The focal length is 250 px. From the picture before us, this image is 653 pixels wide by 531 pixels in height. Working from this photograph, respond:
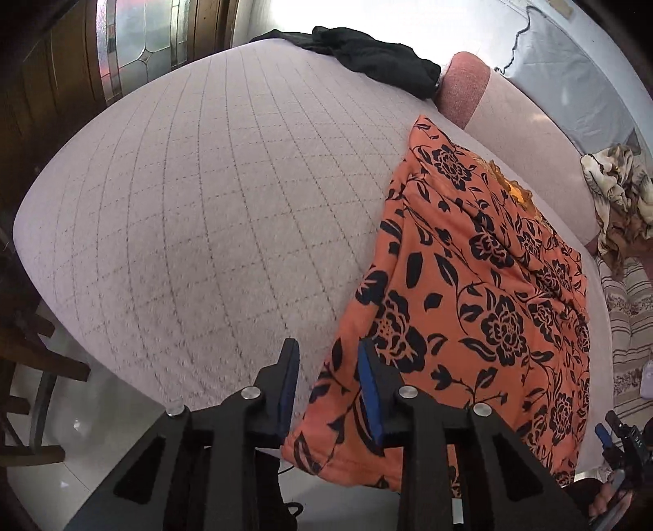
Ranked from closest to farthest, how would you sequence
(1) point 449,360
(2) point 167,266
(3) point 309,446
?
(3) point 309,446
(2) point 167,266
(1) point 449,360

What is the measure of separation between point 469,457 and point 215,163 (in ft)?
0.82

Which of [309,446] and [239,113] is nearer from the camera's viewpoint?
[309,446]

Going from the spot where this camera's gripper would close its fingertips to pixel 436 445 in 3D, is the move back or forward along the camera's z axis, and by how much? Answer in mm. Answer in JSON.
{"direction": "back", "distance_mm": 78}

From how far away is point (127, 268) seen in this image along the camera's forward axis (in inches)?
5.12

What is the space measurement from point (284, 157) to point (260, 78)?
0.763ft

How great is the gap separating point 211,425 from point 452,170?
1.155 ft

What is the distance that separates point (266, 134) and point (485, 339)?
28.6 cm

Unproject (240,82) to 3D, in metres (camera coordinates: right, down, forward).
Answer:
(-0.126, -0.297, 0.275)

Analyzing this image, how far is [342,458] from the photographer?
116 millimetres

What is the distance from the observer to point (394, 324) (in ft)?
0.54

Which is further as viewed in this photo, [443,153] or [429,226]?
[443,153]

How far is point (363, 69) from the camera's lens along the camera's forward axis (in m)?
0.41

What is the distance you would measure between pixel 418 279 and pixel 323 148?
0.16 m

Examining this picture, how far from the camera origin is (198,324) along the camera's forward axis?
131mm

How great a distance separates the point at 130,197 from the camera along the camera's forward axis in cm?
15.2

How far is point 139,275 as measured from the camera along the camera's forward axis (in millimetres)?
131

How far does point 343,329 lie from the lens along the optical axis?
0.15 metres

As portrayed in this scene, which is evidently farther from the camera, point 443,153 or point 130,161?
point 443,153

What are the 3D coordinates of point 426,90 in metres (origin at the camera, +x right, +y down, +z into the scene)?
(0.244, -0.455, 0.435)

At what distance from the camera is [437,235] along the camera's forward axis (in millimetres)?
218

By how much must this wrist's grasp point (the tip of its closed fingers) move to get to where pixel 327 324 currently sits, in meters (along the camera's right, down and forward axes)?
(0.002, -0.008, 0.023)

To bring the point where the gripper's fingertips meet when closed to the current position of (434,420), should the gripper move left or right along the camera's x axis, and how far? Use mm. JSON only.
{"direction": "right", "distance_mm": 33}

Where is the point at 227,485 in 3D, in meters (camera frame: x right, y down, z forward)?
(-0.023, 0.049, 0.041)

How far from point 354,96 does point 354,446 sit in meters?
0.45

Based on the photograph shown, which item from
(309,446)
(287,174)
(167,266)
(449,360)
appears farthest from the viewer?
(287,174)

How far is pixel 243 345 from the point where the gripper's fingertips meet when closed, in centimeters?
4.6
